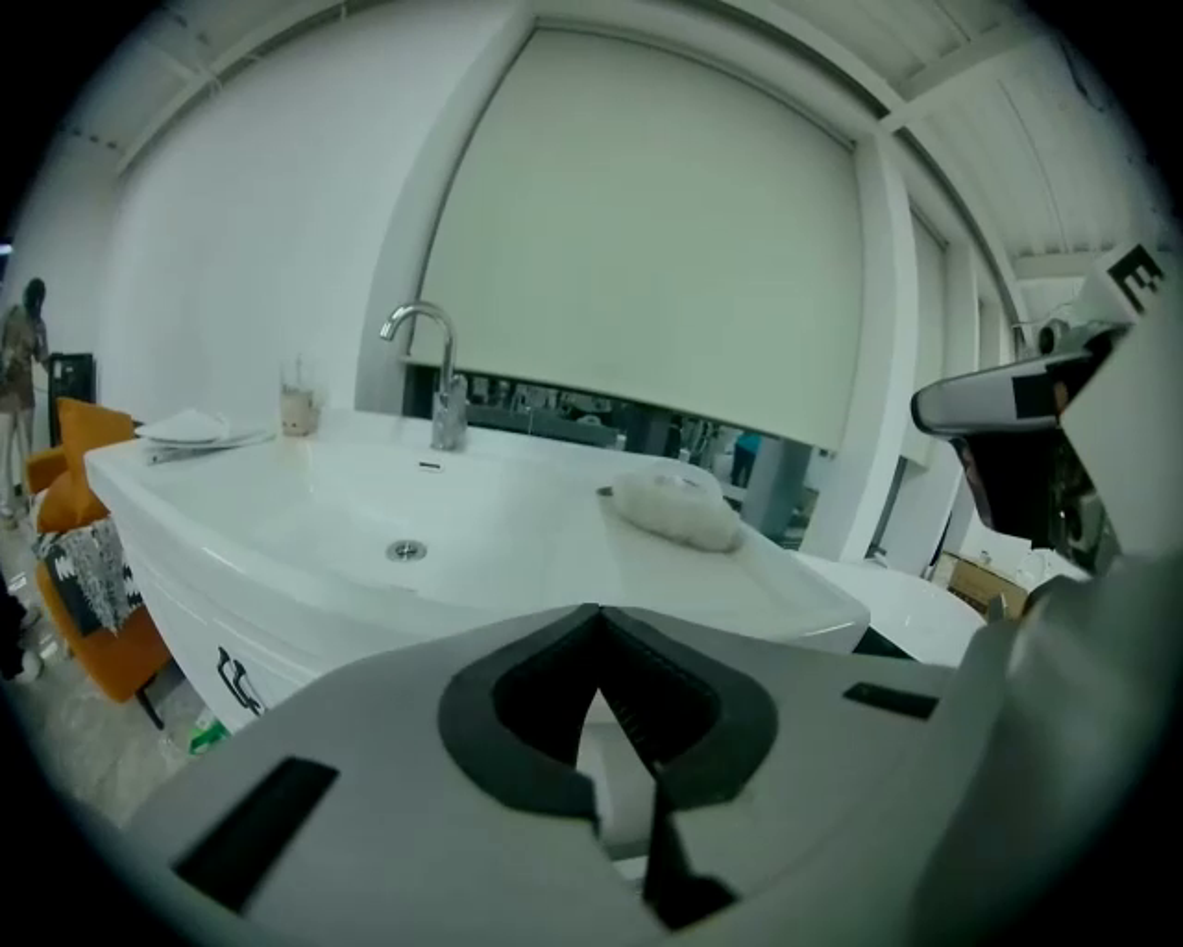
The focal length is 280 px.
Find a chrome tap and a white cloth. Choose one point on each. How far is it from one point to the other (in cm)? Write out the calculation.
Chrome tap: pixel (448, 418), depth ≈ 44.6 cm
White cloth: pixel (677, 509), depth ≈ 33.0 cm
Difference in the image plane ≈ 38.0 cm
Depth difference = 44.6 - 33.0 = 11.6 cm
Distance = √(difference in the image plane² + depth difference²) = √(38.0² + 11.6²) = 39.7 cm
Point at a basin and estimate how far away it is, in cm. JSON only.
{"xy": [409, 505], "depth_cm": 44.2}
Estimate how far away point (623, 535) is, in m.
0.329
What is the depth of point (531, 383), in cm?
72.8
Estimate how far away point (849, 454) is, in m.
0.867
